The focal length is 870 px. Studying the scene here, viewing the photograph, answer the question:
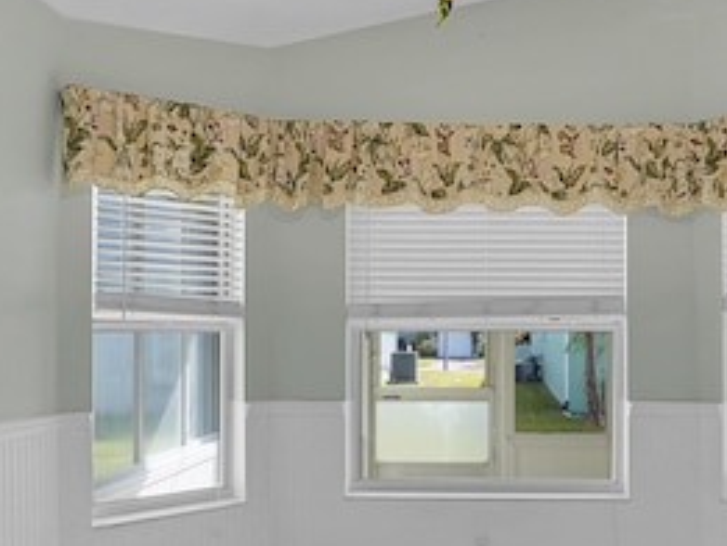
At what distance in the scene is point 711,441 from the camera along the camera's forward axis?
146 inches

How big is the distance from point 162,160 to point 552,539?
2.38 meters

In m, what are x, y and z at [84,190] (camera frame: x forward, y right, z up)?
(3.67, -1.09, 0.32)

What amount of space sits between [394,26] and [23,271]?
6.25 feet

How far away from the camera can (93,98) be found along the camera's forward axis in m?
3.62

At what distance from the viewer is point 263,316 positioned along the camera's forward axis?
161 inches

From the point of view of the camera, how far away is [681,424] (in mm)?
3764

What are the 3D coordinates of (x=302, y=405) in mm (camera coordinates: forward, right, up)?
(4053, -267, -618)

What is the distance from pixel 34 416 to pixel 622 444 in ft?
8.12

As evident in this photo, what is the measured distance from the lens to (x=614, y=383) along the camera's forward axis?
3.94 m

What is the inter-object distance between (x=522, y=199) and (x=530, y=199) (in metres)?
0.04

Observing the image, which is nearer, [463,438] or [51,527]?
[51,527]

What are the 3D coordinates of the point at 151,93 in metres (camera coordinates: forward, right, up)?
(3.85, -0.86, 0.74)

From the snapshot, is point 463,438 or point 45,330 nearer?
point 45,330

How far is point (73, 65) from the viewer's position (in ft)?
12.1

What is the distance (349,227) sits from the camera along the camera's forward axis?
4.08m

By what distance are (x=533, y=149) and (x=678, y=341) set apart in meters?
1.09

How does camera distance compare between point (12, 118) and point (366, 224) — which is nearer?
point (12, 118)

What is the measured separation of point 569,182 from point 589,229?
0.25m

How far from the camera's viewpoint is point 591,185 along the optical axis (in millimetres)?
3828

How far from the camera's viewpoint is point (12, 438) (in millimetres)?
3233
